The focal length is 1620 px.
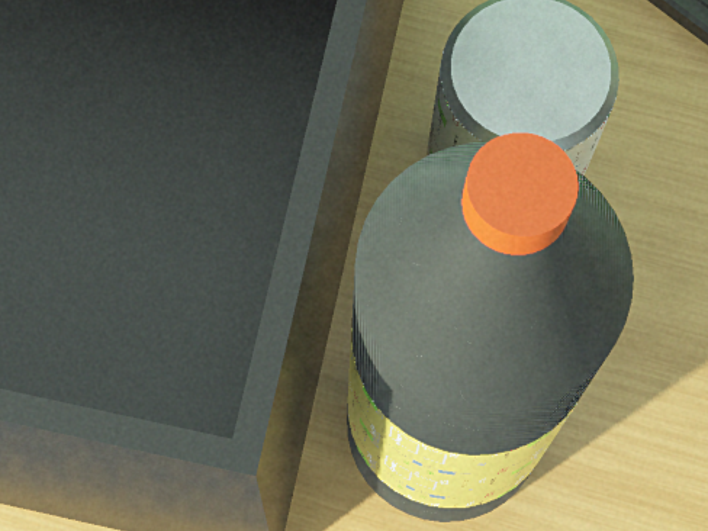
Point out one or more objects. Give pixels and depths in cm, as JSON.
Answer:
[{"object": "bottle", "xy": [479, 321], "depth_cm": 47.4}, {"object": "can", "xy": [525, 76], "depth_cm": 66.6}]

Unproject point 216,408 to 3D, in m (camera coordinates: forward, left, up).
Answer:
(0.731, 0.062, -0.065)

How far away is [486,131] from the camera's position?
65.9 centimetres

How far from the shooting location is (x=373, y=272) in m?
0.50

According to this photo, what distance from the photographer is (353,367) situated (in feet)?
1.96

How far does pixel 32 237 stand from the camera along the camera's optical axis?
0.76m

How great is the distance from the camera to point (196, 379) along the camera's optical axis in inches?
28.95

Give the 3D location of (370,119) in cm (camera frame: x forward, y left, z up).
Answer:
(72.5, -0.7, 6.5)

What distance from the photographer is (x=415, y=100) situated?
78.2 cm

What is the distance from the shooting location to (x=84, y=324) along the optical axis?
74.2 cm

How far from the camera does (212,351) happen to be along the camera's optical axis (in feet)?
2.42
